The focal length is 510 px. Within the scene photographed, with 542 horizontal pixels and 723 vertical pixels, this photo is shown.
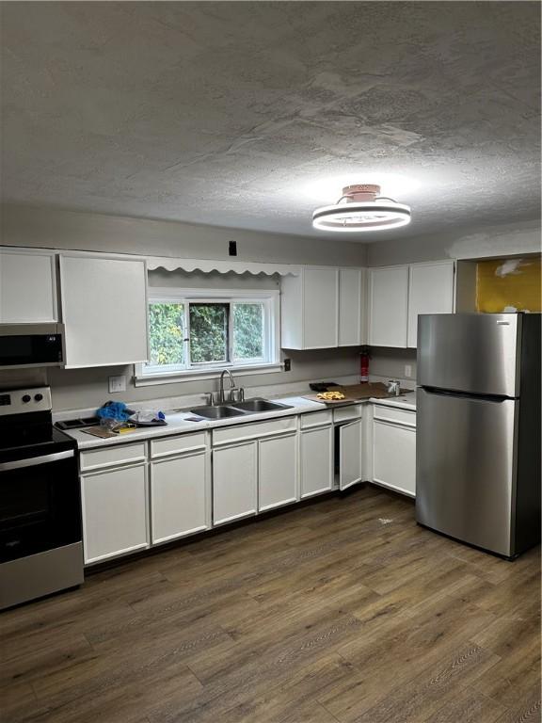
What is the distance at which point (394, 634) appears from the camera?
8.63 feet

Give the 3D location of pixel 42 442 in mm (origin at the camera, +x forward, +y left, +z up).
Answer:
(2908, 1290, -460)

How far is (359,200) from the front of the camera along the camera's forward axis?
2670 mm

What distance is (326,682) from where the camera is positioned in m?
2.29

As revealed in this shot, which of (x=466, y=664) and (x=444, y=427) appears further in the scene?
(x=444, y=427)

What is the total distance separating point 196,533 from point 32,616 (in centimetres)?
113

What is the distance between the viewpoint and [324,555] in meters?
3.46

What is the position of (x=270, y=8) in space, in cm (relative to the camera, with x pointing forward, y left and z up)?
(109, 0, 75)

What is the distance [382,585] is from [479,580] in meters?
0.60

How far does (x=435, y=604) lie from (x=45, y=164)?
2997 millimetres

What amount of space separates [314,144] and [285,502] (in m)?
2.86

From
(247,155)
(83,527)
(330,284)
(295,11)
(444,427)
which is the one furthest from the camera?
(330,284)

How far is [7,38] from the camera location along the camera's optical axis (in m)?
1.20

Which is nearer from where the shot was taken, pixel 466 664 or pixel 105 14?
pixel 105 14

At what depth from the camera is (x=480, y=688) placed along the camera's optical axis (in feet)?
7.36

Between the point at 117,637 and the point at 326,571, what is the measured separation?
1297 mm

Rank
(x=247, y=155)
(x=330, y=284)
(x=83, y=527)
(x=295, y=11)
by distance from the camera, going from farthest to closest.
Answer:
(x=330, y=284) > (x=83, y=527) > (x=247, y=155) > (x=295, y=11)

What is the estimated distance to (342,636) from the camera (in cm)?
261

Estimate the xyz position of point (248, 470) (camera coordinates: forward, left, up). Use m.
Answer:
(3.83, 0.16, -0.81)

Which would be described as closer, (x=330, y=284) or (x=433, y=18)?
(x=433, y=18)

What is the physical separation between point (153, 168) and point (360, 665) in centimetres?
247

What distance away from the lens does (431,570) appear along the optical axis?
327 cm

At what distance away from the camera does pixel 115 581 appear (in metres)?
3.16
